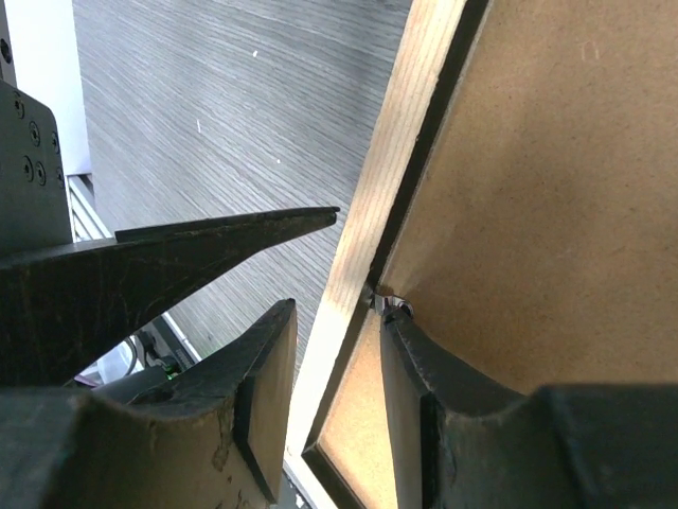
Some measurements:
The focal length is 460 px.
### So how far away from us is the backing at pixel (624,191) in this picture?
Approximately 9.1cm.

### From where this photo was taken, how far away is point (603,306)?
Approximately 9.9cm.

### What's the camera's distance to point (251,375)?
Approximately 8.6cm.

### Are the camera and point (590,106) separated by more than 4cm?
Yes.

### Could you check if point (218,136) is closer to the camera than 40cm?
Yes.

